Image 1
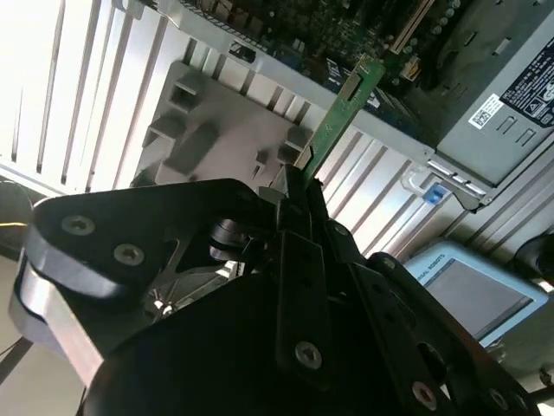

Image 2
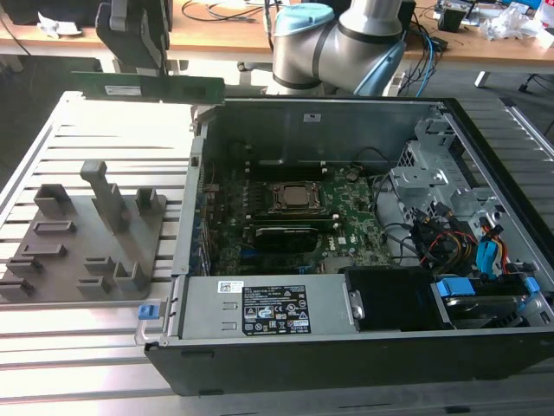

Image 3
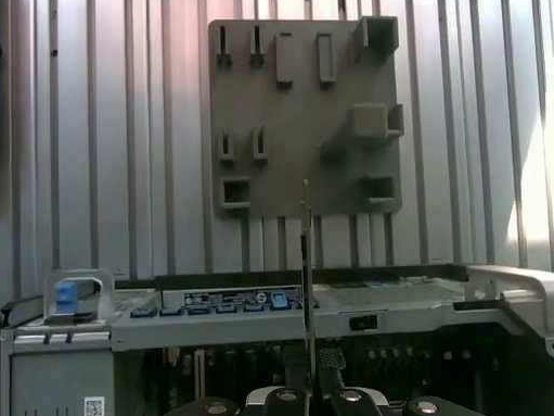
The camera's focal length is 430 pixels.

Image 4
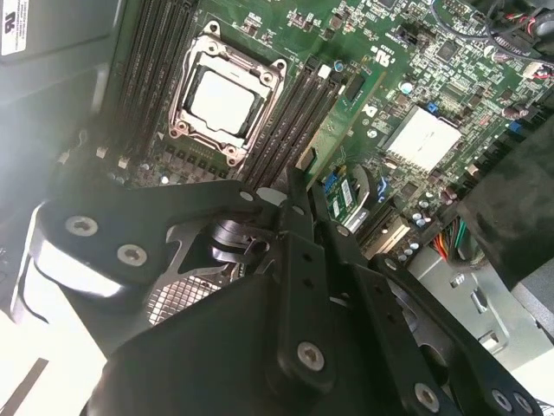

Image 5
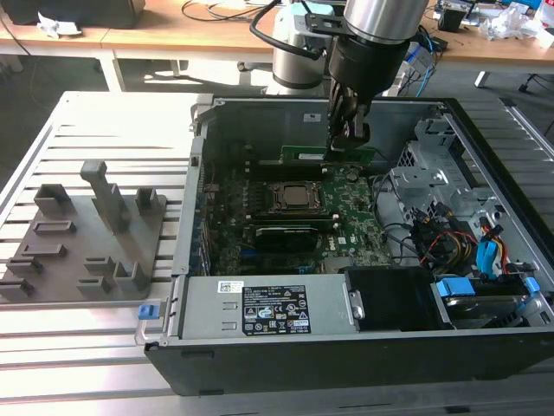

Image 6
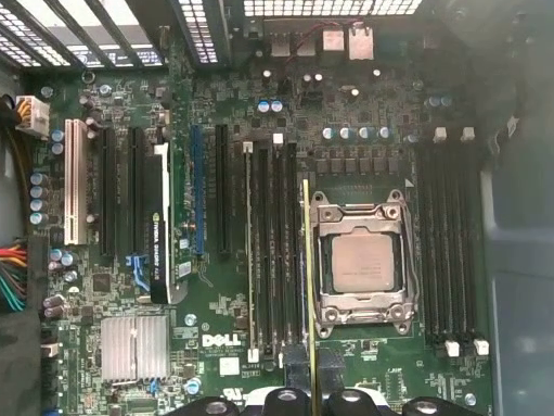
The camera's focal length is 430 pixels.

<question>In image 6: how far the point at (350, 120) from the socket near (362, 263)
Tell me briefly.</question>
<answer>roughly 4.1 in</answer>
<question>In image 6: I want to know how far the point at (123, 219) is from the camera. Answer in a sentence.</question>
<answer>The depth is 12.0 in.</answer>
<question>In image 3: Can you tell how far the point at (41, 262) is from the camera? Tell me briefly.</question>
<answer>17.7 in.</answer>
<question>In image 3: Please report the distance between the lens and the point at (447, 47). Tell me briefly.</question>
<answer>About 19.5 in from the camera.</answer>
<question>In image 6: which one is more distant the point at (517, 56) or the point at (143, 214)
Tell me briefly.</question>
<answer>Looks like the point at (143, 214).</answer>
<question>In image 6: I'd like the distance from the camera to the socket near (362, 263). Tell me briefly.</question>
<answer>Somewhere near 11.8 in.</answer>
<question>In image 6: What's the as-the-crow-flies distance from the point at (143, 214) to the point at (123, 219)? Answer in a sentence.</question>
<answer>My estimate is 0.6 in.</answer>
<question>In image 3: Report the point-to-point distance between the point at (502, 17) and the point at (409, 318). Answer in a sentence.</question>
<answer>It's about 16.0 in.</answer>
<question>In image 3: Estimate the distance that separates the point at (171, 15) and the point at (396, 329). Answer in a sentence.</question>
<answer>It comes to 15.7 in.</answer>
